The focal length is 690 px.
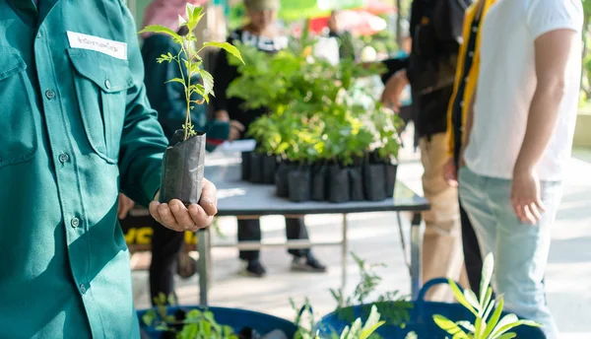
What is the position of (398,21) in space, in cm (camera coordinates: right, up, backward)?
(151, 217, -1014)

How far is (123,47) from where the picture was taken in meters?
1.36

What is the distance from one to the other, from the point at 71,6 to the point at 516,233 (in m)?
1.30

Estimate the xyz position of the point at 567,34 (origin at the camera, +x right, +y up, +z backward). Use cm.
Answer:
(70, 35, -178)

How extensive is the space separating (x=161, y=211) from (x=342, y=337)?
0.43 m

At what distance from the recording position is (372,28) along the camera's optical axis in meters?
11.1

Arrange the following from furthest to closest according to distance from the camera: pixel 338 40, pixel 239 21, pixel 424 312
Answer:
pixel 239 21, pixel 338 40, pixel 424 312

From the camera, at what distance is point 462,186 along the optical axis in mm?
2227

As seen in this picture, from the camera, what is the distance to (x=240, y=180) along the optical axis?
2.98 metres

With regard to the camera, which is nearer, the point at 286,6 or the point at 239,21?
the point at 286,6

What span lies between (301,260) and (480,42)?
2373 mm

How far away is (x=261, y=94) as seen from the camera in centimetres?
308

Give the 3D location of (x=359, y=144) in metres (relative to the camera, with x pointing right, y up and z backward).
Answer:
(0.24, 0.10, -2.64)

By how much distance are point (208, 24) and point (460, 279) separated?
4227 mm

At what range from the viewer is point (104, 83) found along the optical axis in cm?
129

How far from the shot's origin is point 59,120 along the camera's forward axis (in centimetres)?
119

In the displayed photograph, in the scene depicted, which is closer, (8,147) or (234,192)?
(8,147)

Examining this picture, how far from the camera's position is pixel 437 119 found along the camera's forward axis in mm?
3070

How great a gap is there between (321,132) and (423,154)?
2.31 feet

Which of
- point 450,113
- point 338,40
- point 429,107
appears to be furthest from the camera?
point 338,40

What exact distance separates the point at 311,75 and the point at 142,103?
66.2 inches

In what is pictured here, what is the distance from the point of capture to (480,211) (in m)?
2.10

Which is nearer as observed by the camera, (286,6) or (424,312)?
(424,312)
